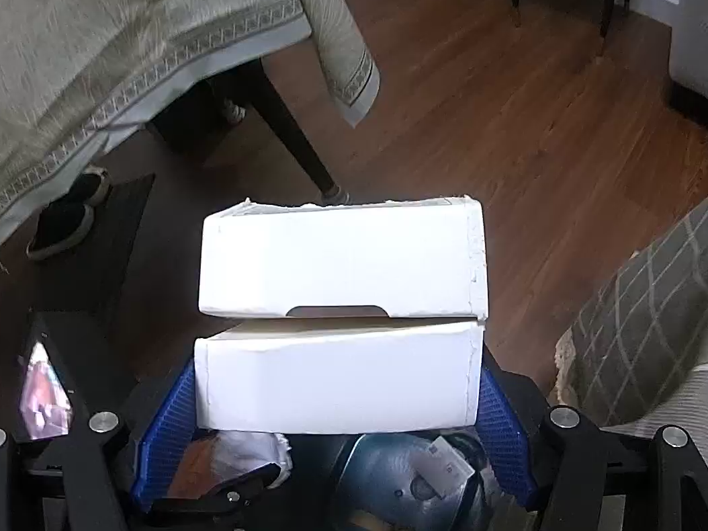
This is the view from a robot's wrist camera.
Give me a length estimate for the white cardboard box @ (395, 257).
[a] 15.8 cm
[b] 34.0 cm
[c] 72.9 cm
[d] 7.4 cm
[d]

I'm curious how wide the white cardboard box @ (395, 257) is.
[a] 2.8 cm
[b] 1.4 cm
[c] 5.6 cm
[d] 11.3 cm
[a]

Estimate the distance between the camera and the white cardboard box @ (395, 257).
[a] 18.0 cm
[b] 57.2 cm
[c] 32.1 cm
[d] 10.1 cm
[d]

